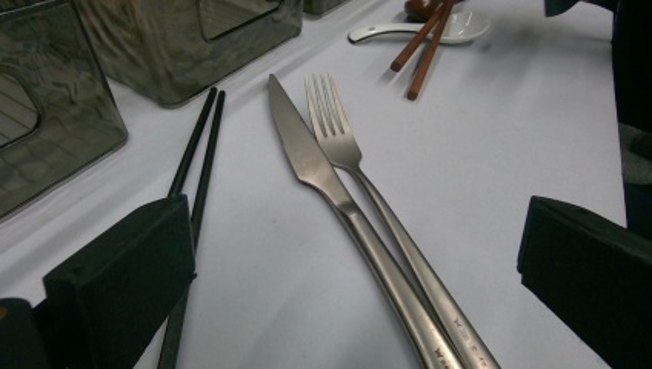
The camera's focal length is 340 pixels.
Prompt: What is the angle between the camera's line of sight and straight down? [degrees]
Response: About 41 degrees.

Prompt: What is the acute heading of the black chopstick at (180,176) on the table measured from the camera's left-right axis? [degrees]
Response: About 89 degrees.

